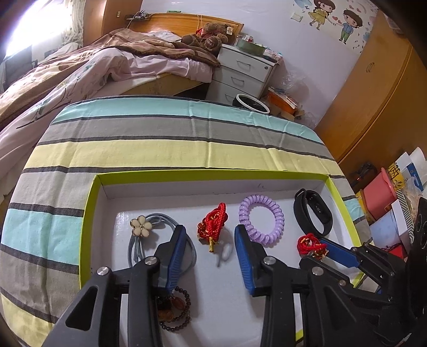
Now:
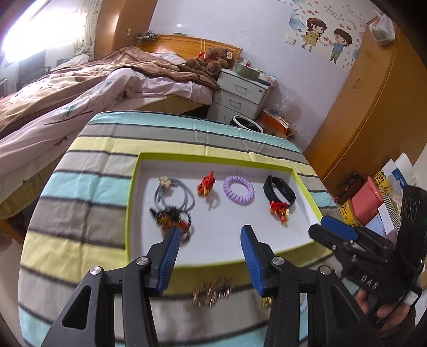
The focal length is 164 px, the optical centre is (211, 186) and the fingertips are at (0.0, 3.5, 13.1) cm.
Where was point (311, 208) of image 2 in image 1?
[347, 228]
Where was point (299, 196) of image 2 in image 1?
[335, 213]
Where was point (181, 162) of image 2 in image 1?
[170, 182]
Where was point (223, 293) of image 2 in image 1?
out of view
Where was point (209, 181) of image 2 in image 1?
[219, 224]
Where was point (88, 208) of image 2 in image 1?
[44, 272]
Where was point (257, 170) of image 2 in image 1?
[285, 182]
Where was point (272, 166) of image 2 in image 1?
[305, 174]
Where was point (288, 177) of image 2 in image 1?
[322, 186]
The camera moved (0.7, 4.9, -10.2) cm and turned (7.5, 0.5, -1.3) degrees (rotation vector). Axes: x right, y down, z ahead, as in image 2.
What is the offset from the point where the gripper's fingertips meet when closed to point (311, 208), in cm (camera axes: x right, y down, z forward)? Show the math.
Match in image 1: (347, 228)
Lens distortion: too large to triangulate
Depth ~ 25.0 cm
Right of the camera ~ 17.7 cm
Down from the camera ~ 3.8 cm
From the fingertips = (right, down, depth) - fingertips = (17.7, 3.8, 25.0) - (0.0, 3.5, 13.1) = (17.7, 0.3, 11.9) cm
Would closing now pinch that exact spot? no
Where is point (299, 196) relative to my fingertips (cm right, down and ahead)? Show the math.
Match in image 1: (335, 213)
Lens distortion: too large to triangulate
Depth ~ 27.9 cm
Right of the camera ~ 16.7 cm
Down from the camera ~ 1.7 cm
From the fingertips = (right, down, depth) - fingertips = (16.7, 1.7, 27.9) - (0.0, 3.5, 13.1) = (16.7, -1.8, 14.8) cm
Would closing now pinch that exact spot? no
